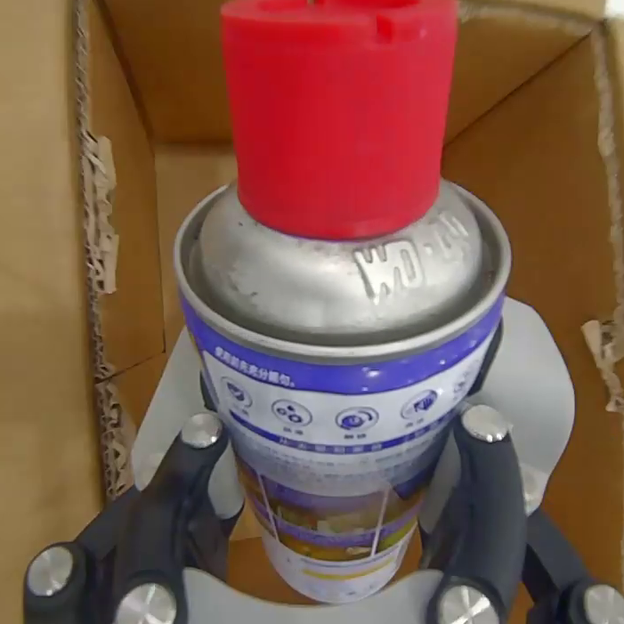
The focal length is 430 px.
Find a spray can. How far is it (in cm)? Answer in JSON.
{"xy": [342, 283], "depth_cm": 6.6}
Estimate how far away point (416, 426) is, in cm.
8.1
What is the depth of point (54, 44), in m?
0.14
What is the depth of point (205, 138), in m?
0.29
